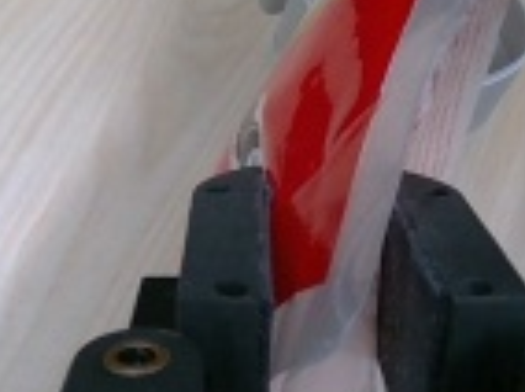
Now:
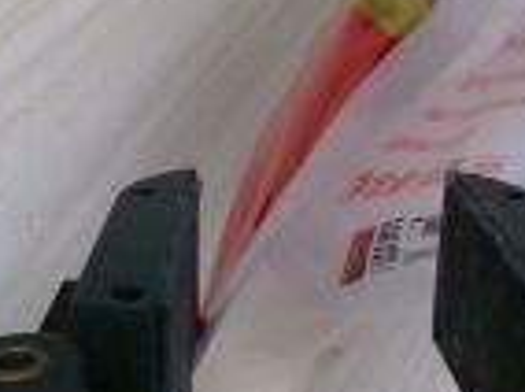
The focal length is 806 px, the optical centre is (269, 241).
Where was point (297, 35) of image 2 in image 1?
out of view
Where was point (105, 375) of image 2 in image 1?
on the gripper
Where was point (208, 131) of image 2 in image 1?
out of view
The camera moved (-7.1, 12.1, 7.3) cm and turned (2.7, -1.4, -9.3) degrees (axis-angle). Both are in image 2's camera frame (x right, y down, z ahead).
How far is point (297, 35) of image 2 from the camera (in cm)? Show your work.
Match in image 1: out of view, so can't triangulate
Depth ≈ 22.4 cm
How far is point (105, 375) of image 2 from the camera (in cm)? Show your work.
Match in image 1: it moves with the camera, so can't triangulate
Depth ≈ 8.0 cm
